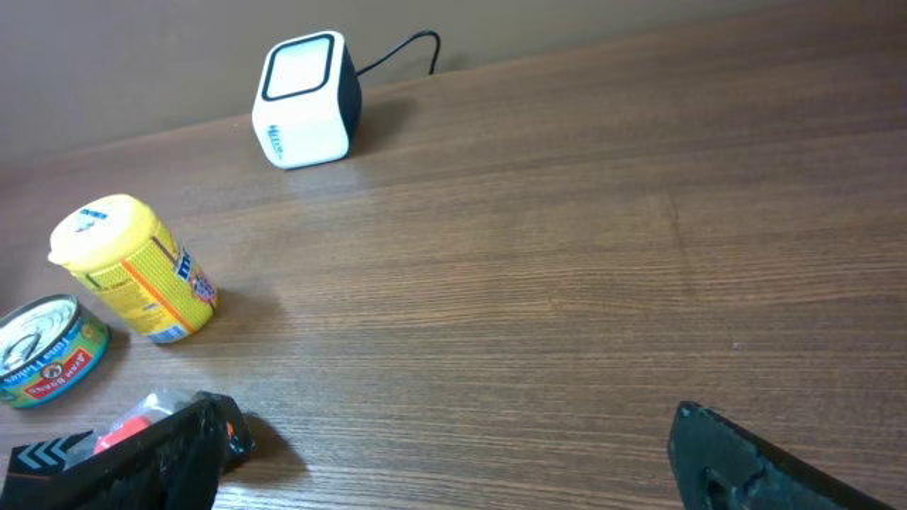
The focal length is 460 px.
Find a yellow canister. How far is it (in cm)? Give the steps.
Pixel: (115, 247)
Opposite edges: (107, 303), (168, 229)
Span in the image = sqrt((168 - 107)^2 + (303 - 229)^2) = 96 px
Actual span: about 5.8 cm
Distance = focal length * actual span / span in the image = 460 * 5.8 / 96 = 27.8 cm
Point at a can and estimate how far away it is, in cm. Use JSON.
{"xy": [54, 337], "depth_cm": 29.8}
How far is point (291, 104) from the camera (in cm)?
42.6
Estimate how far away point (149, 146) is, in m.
0.62
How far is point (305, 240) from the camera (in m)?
0.37
